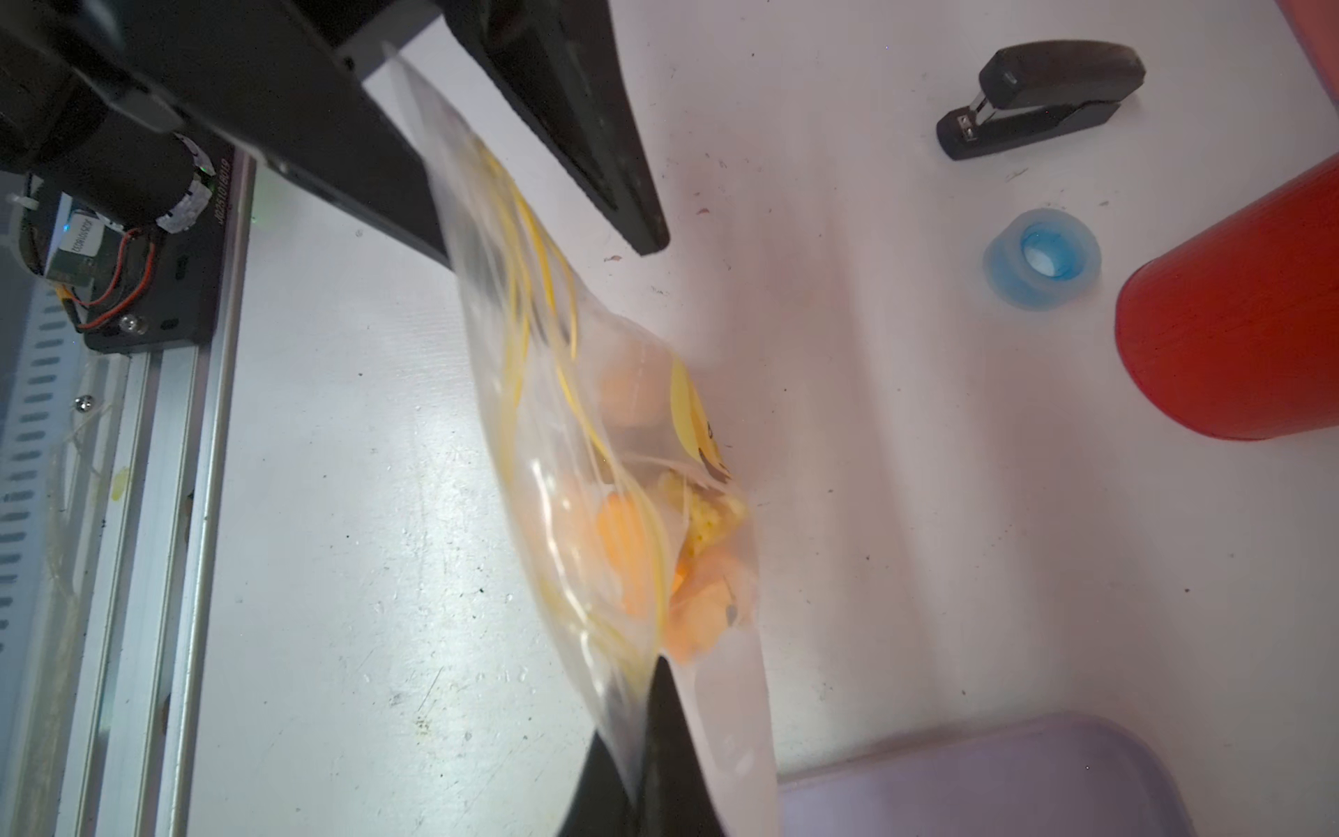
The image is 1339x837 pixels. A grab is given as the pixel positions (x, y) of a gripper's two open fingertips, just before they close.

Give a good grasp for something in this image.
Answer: [[1034, 200], [1041, 332]]

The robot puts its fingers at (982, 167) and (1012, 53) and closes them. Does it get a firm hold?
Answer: Yes

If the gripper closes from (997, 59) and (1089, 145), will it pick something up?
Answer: Yes

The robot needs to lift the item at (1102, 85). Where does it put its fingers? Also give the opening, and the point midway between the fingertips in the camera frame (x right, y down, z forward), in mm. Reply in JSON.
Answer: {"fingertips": [[949, 78], [1061, 144]], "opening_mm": 77, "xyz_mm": [221, -178, 291]}

